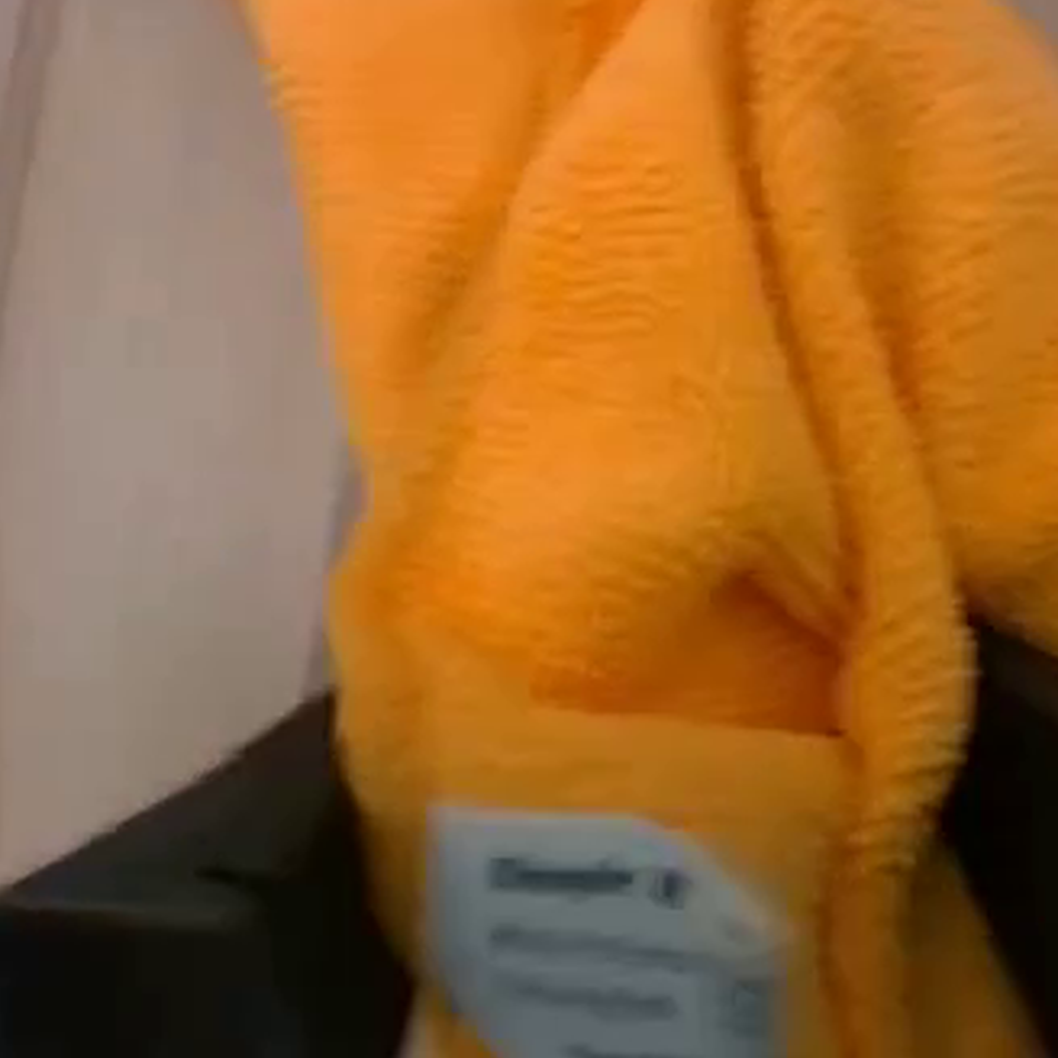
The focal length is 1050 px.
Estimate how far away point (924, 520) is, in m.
0.083
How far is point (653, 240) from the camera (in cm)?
8.2
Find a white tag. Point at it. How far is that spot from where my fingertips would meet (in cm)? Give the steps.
Where the fingertips would meet: at (686, 677), depth ≈ 11.0 cm
White tag: at (604, 953), depth ≈ 7.5 cm
Forward = object depth − fingertip depth = 7.5 − 11.0 = -3.5 cm
Right of the fingertips ≈ -0.9 cm
Down from the fingertips ≈ 1.4 cm
Distance = √(forward² + right² + down²) = √((-3.5)² + (-0.9)² + 1.4²) = 3.9 cm
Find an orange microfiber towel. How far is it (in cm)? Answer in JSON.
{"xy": [820, 388], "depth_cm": 8.4}
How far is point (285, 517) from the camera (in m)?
0.108
